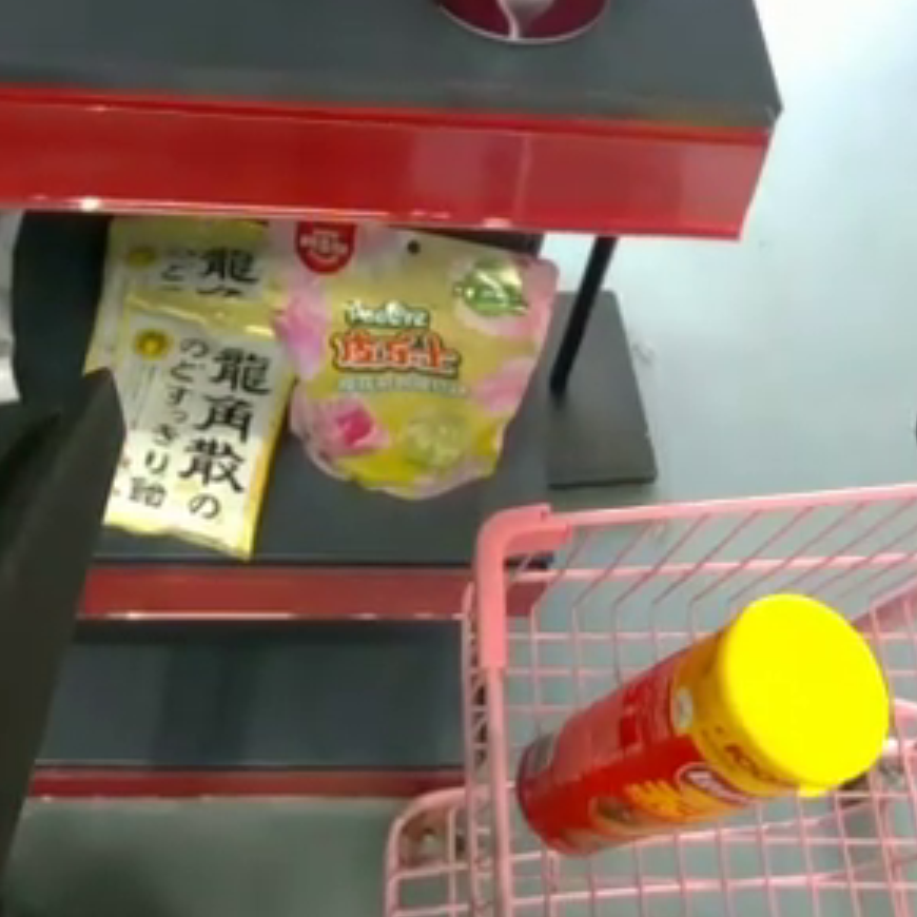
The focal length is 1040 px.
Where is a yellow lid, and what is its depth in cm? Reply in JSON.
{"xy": [795, 668], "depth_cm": 37.5}
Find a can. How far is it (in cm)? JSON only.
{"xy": [744, 725], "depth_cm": 36.2}
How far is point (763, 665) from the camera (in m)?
0.373
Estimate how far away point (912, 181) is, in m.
1.716
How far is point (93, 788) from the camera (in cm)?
105.3
